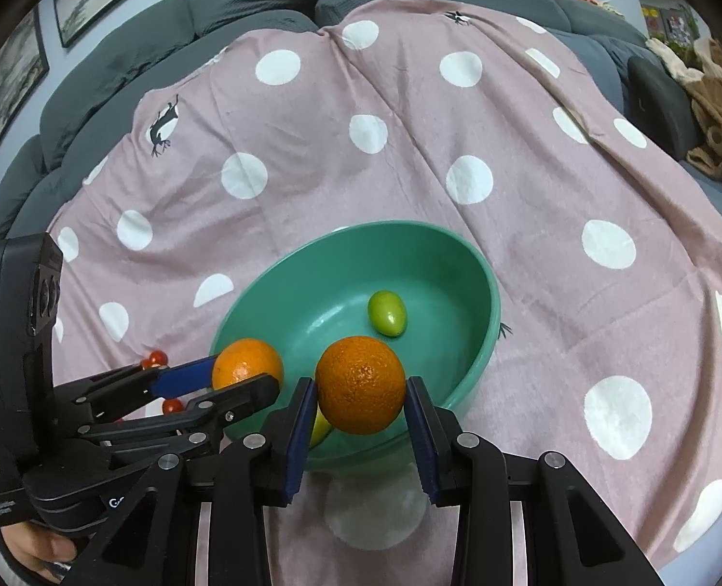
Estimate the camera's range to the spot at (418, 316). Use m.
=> 0.257
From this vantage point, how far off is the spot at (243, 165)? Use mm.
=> 370
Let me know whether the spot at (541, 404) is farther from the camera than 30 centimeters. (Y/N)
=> N.
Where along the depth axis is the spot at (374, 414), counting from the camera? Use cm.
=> 10.6
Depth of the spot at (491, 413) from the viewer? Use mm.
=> 177
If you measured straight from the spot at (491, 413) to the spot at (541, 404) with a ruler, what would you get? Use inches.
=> 1.5
